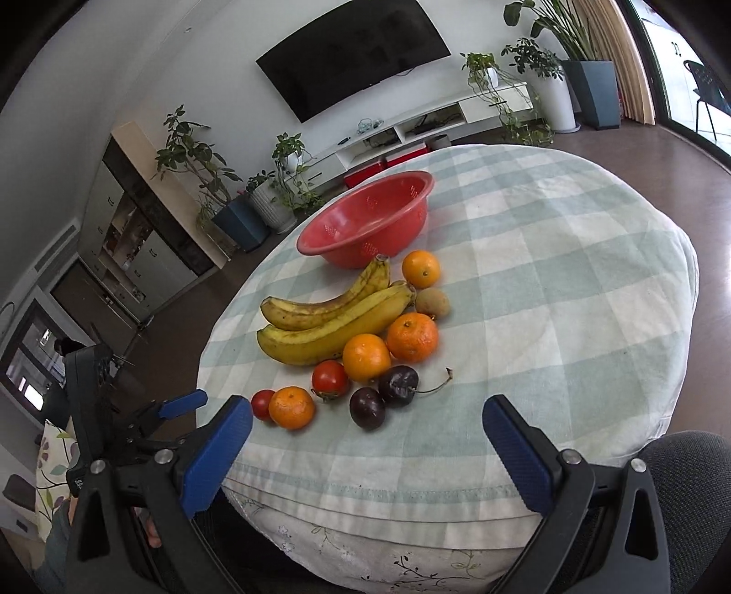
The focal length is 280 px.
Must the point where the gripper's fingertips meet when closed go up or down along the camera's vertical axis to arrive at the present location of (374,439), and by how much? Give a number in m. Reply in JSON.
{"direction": "down", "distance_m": 0.048}

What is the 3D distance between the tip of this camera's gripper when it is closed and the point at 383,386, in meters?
0.06

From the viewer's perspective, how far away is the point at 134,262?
310.5cm

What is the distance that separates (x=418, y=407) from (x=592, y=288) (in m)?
0.16

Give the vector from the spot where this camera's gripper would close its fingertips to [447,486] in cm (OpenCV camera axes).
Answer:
(4.5, 6.0, 0.5)

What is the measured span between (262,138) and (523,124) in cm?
210.9

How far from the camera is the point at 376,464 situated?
0.545ft

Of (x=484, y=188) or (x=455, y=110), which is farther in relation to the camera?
(x=455, y=110)

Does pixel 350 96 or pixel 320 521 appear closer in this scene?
pixel 320 521

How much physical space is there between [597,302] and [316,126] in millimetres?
2452

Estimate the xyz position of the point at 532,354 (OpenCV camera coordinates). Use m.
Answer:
(0.112, 0.025, 0.165)

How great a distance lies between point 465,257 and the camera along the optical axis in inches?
10.45

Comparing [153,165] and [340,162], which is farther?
[153,165]

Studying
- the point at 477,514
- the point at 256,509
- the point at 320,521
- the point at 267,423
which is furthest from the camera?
the point at 267,423

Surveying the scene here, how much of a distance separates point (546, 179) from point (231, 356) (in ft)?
1.66

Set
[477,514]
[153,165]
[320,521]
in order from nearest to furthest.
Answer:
[477,514], [320,521], [153,165]

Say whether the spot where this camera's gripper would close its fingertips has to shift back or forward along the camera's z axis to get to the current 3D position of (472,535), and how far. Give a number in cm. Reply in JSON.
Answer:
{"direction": "back", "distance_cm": 2.4}

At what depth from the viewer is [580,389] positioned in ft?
0.43

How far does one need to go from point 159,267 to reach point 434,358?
13.882 feet

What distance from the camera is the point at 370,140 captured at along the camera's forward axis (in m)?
1.96

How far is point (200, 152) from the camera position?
1949 mm

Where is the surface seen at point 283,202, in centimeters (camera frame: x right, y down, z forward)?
(-72.4, -99.2, 221.0)

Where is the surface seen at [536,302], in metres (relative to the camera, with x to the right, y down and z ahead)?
(0.132, -0.012, 0.189)

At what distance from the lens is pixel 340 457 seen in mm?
183

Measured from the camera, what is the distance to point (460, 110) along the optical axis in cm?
143.9

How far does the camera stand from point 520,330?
18.2cm

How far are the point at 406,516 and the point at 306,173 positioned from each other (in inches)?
90.31
